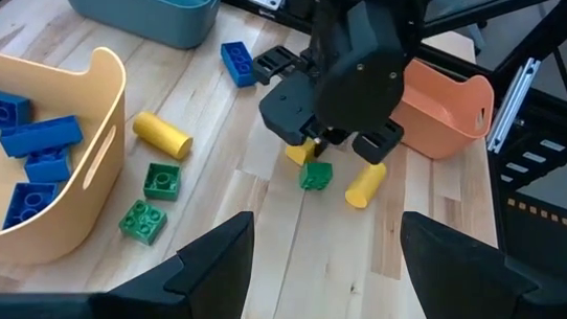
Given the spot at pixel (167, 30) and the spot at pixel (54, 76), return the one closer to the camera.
The spot at pixel (54, 76) is closer to the camera.
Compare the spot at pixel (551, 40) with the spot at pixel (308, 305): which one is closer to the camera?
The spot at pixel (308, 305) is closer to the camera.
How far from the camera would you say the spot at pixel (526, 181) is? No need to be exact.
The depth is 70 cm.
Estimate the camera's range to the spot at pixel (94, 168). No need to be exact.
Looks like 29 cm.
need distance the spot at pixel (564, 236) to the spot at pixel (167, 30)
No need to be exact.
That's roughly 186 cm.
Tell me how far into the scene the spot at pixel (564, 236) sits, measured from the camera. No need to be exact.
Roughly 149 cm from the viewpoint.
